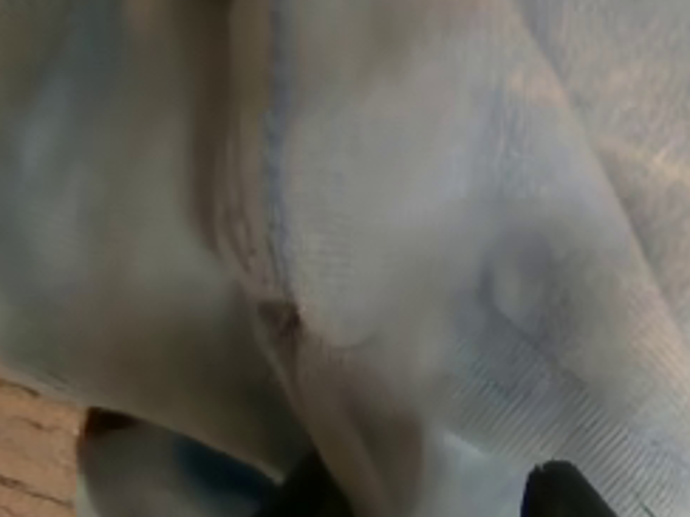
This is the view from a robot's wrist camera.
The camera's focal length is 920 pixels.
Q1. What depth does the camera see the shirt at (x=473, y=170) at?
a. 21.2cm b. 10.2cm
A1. b

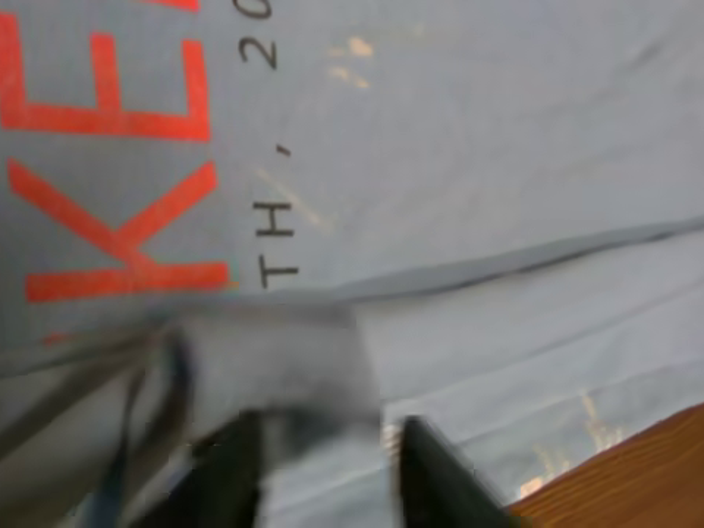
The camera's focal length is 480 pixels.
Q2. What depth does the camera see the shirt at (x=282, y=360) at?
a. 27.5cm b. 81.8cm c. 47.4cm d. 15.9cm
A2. d

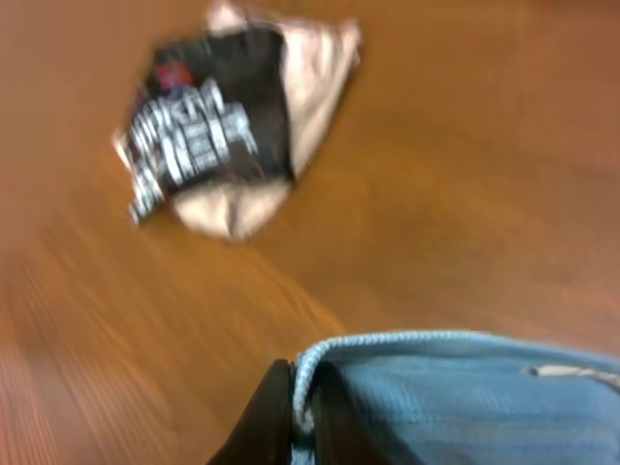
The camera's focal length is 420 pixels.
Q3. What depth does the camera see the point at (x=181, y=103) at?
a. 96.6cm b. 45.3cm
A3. b

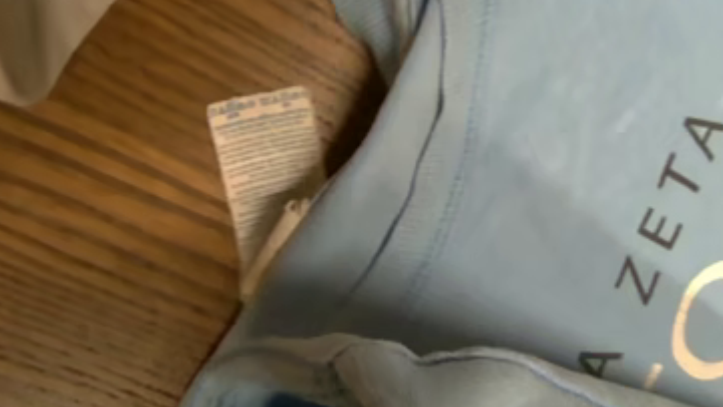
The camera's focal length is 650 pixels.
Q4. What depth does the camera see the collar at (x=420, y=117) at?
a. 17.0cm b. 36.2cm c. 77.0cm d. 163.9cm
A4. a

